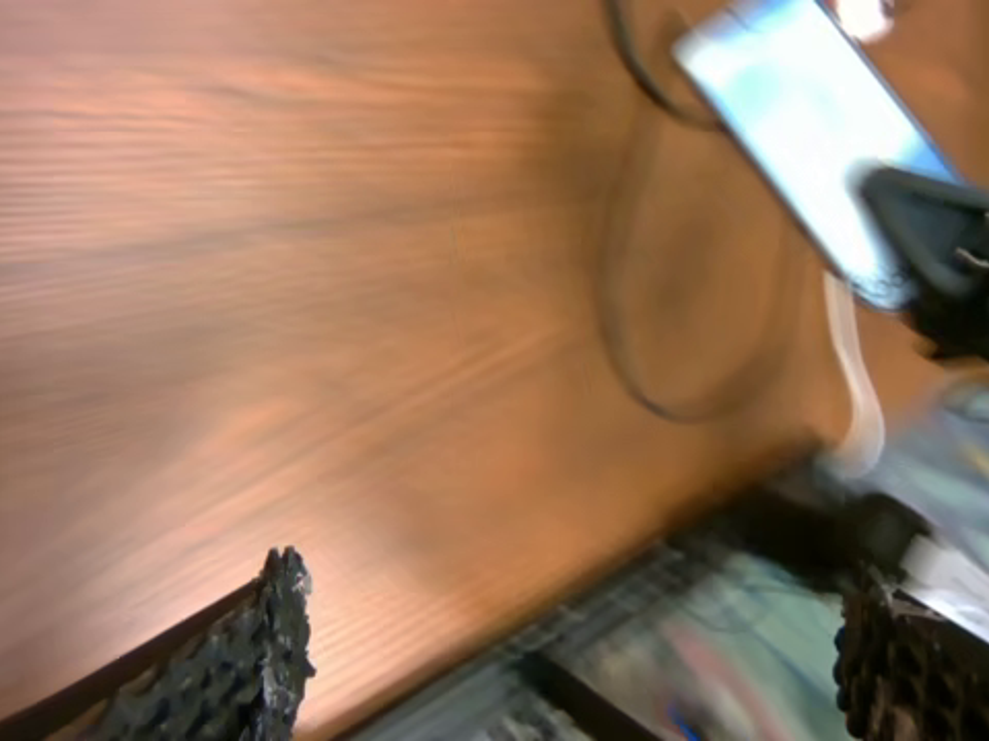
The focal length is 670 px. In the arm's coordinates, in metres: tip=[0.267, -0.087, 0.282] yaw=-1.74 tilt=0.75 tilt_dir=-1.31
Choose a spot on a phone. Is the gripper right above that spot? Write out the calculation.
Phone: pixel (812, 112)
Spot straight below the gripper: (176, 359)
Gap right in the image ≈ 0.257 m
Gap up in the image ≈ 0.123 m
Image right, in the arm's axes = (cos(yaw), sin(yaw)) = (cos(-1.74), sin(-1.74)) = (-0.168, -0.986)
Image up, in the arm's axes = (-sin(yaw), cos(yaw)) = (0.986, -0.168)
Move = gap right × image right + gap up × image up = 0.257 × (-0.168, -0.986) + 0.123 × (0.986, -0.168) = (0.078, -0.274) m
New position = tip + move = (0.267, -0.087) + (0.078, -0.274) = (0.345, -0.361) m
Length of the move = √(0.078² + (-0.274)²) = 0.285 m
Lined up (within 0.02 m)? 0.285 ≥ 0.02, so no
